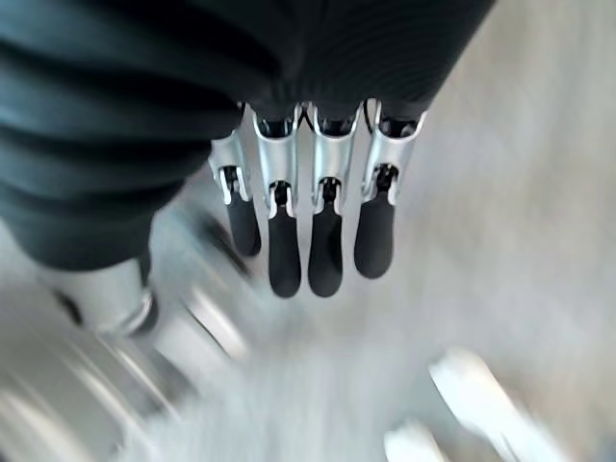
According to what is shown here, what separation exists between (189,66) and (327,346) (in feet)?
1.800

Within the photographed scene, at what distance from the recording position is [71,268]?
0.532 feet

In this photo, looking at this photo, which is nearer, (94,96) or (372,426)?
(94,96)

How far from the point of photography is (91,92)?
0.281 ft

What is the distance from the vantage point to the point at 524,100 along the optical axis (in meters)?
0.547

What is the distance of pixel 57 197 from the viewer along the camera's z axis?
0.119 meters

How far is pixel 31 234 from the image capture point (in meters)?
0.138

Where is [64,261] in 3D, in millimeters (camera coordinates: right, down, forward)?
(-118, 8, 157)

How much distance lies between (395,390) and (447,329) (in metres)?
0.152

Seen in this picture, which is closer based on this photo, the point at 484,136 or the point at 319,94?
the point at 319,94

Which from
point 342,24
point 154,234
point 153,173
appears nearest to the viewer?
point 342,24

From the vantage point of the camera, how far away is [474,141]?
0.547 metres

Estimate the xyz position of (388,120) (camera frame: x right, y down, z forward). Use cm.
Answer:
(3.5, -4.6, 11.3)

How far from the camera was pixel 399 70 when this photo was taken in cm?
7.9

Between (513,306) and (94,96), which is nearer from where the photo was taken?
(94,96)

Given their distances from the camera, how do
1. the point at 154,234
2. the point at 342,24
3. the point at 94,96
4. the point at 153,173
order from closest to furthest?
the point at 342,24 < the point at 94,96 < the point at 153,173 < the point at 154,234

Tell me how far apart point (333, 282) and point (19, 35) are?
139 millimetres

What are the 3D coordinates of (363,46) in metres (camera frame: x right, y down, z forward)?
(0.016, -0.047, 0.072)

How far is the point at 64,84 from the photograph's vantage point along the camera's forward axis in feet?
0.274

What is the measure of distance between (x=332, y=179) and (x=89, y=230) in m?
0.115

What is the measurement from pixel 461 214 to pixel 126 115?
0.587m

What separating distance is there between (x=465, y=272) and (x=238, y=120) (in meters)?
0.578

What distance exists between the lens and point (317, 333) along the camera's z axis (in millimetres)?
560
